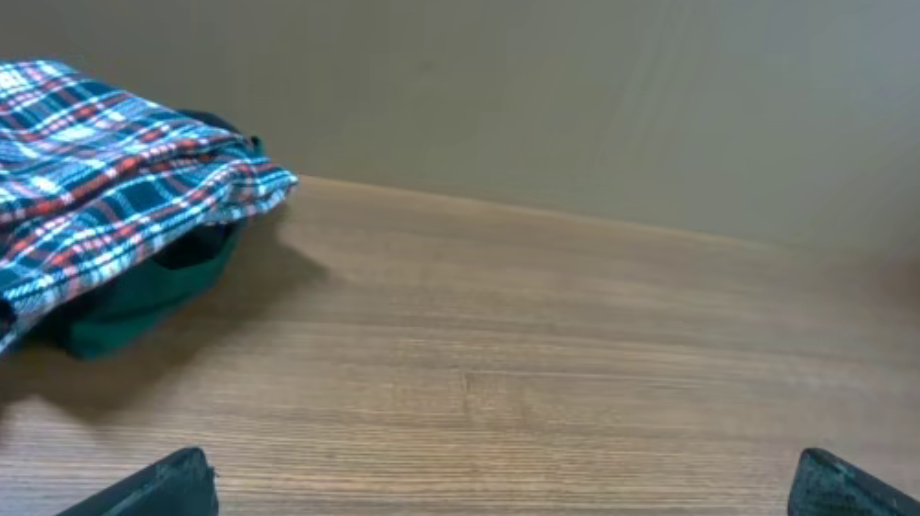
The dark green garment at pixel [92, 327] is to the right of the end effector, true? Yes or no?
No
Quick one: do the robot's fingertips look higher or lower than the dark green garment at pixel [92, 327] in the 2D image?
Lower
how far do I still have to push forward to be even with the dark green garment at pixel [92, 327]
20cm
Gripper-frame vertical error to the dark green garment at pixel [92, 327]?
Down: 10cm
